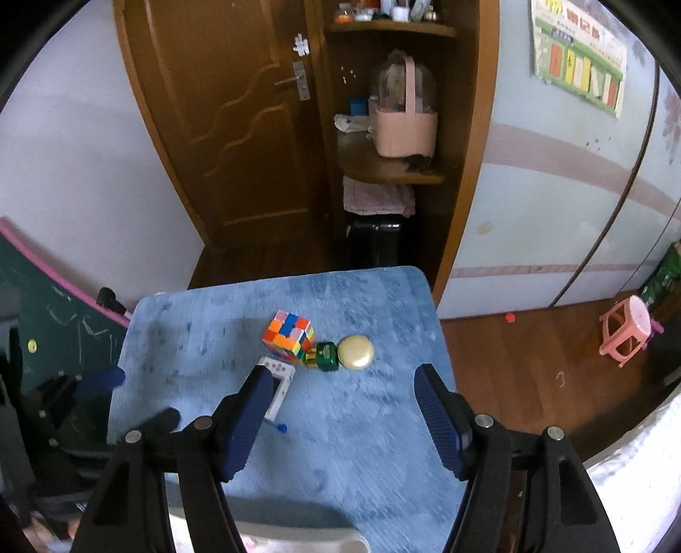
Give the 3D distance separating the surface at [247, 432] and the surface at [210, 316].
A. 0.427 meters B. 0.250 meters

A. 0.427 meters

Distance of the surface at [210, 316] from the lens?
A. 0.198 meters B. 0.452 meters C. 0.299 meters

B. 0.452 meters

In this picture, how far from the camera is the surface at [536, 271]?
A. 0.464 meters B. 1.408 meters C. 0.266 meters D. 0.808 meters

D. 0.808 meters

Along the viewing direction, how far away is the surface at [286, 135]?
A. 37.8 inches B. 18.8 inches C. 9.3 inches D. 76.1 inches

A. 37.8 inches

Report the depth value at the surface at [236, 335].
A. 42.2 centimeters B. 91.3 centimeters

A. 42.2 centimeters

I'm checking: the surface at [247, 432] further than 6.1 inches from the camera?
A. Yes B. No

B. No

